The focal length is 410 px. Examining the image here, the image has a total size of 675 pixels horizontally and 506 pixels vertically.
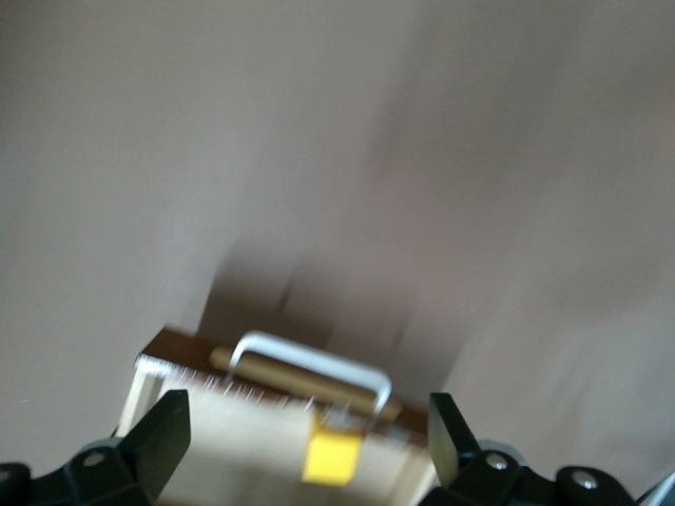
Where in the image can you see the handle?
(316, 364)

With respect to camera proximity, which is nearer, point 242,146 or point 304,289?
point 242,146

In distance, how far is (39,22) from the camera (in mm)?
457

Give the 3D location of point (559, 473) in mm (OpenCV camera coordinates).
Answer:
(54, 54, 100)

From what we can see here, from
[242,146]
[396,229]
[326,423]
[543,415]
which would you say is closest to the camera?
[326,423]

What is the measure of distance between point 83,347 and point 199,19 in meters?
0.45

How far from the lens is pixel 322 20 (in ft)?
1.54

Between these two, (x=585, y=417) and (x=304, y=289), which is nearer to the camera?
(x=304, y=289)

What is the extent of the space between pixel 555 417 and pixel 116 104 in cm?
75.1

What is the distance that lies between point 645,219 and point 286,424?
0.55 meters

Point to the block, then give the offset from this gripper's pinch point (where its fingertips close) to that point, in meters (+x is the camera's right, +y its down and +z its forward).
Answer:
[332,460], offset (0.003, 0.157, 0.264)

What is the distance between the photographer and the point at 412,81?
1.616 feet

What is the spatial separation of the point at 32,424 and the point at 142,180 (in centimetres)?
39.6

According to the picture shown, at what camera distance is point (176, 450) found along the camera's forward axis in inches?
5.48

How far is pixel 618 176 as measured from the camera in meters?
0.53

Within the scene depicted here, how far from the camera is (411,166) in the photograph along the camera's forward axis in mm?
518

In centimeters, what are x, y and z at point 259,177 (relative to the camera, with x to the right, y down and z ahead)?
(-10.1, -9.7, 51.2)

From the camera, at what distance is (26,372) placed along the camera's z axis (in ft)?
1.84

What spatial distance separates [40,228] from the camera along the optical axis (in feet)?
1.68
